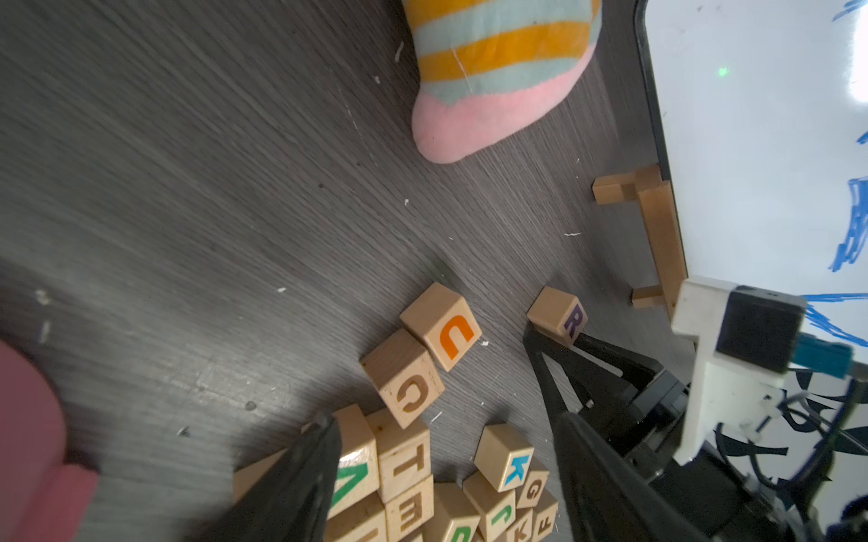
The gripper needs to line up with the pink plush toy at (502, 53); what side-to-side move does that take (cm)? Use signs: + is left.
-2.1
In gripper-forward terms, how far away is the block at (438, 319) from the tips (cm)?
6.4
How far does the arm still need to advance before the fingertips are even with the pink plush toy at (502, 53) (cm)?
6.0
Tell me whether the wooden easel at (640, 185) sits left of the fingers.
nope
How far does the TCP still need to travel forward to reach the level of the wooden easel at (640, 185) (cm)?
15.8
